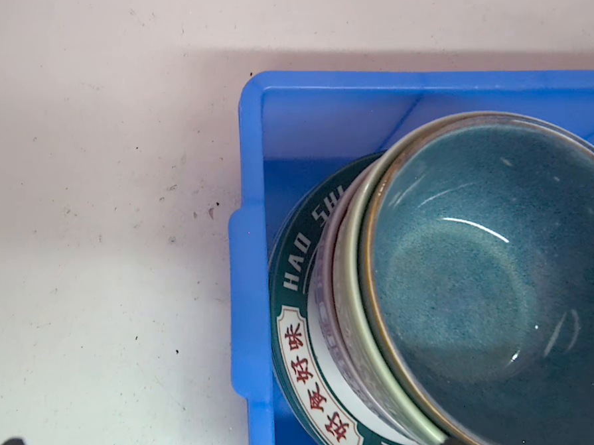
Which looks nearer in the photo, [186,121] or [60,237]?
[60,237]

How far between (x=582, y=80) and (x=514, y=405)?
18.4 centimetres

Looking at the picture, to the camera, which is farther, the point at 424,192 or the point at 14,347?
the point at 14,347

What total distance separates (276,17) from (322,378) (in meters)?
0.275

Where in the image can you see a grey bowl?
(332, 278)

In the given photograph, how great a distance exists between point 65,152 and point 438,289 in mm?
275

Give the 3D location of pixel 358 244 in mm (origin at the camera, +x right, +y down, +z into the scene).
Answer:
(25, 9, 199)

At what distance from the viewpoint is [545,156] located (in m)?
0.235

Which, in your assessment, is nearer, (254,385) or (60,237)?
(254,385)

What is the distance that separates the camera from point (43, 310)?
0.962 feet

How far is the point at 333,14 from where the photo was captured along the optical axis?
1.283 ft

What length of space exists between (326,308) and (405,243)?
6.1cm

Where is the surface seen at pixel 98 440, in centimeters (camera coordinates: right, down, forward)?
(-13.3, 13.6, 28.2)

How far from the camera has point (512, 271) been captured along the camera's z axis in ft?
0.872

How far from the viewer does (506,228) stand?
0.264 metres

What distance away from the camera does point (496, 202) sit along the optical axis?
0.256 m

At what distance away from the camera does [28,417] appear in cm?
27.7

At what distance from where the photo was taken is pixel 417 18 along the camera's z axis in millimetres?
404

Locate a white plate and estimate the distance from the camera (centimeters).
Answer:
[293,272], 28.1 centimeters
